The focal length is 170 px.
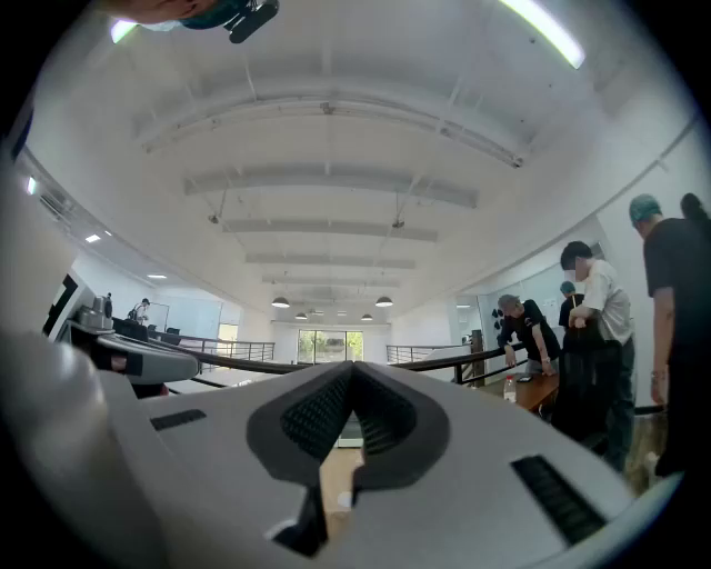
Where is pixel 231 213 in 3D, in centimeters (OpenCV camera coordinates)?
(-278.0, -147.9, 303.7)

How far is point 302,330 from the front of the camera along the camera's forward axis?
6.89 meters

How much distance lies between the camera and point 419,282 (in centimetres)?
518.7

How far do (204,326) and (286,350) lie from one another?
3330 mm

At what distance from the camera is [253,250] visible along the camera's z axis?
4447 millimetres

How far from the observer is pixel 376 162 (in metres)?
2.20

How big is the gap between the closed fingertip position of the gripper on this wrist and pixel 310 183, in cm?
285.9

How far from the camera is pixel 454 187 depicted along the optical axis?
8.054ft

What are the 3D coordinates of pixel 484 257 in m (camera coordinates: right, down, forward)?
(2.306, -0.427, 2.588)

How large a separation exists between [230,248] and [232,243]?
312 mm

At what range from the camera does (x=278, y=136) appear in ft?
5.59

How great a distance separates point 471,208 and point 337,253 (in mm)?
3581

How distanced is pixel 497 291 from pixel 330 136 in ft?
17.42

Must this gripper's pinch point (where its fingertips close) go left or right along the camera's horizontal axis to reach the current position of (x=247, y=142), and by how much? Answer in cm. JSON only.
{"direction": "left", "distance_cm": 155.4}

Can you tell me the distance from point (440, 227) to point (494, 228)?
56.27 inches

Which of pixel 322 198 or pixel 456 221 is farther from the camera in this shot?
pixel 456 221

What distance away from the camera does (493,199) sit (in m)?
2.24

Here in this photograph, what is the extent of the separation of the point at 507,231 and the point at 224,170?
15.092 ft

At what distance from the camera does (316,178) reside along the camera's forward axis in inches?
94.03

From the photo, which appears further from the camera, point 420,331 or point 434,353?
point 420,331

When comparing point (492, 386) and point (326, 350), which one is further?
point (326, 350)

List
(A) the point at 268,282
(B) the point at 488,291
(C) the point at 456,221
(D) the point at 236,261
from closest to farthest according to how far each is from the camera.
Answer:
(C) the point at 456,221 → (B) the point at 488,291 → (D) the point at 236,261 → (A) the point at 268,282

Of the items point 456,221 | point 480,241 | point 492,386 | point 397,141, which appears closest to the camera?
point 492,386

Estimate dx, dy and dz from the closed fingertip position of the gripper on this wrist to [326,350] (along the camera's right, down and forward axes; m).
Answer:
(-1.328, 2.909, 6.609)

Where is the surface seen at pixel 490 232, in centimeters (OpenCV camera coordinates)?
(231.9, -83.9, 241.0)

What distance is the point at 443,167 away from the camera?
2122mm

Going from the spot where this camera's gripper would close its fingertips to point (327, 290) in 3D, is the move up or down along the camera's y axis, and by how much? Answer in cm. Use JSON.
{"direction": "down", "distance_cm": 34.2}
